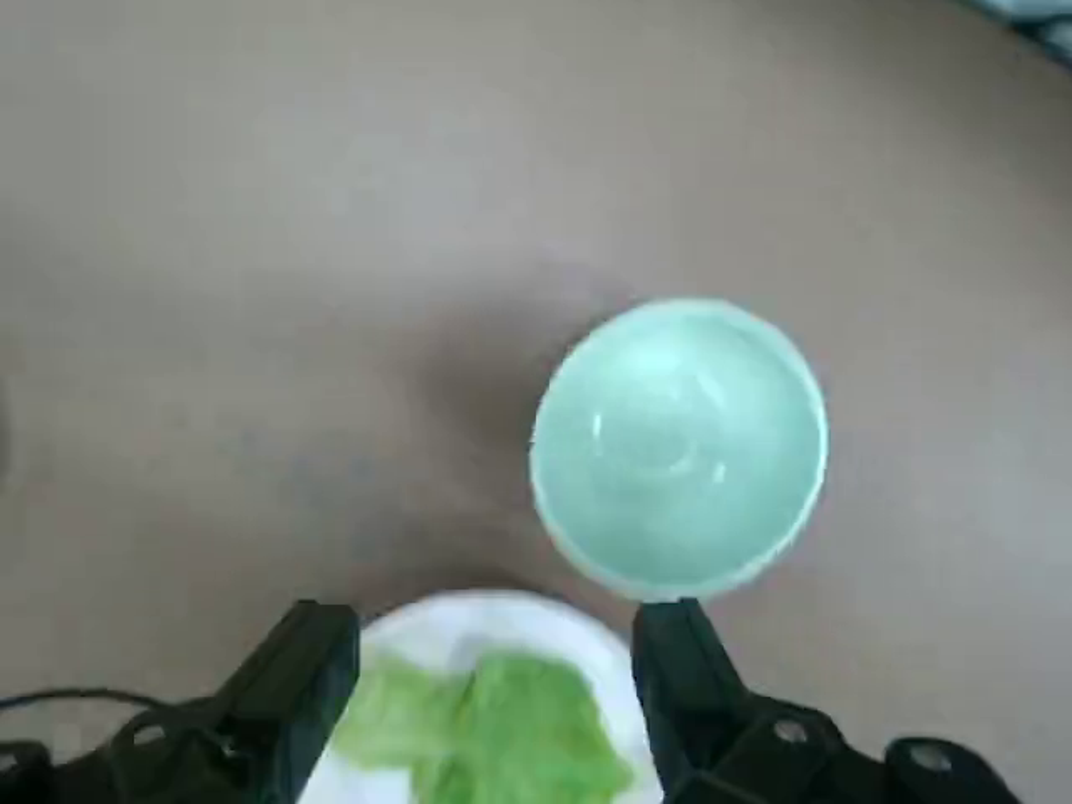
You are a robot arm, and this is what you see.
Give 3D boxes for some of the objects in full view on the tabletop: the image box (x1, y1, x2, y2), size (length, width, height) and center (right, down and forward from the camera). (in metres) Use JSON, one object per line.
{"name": "mint green bowl", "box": [529, 300, 827, 601], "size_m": [0.121, 0.118, 0.044], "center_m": [0.058, 0.020, 0.286]}

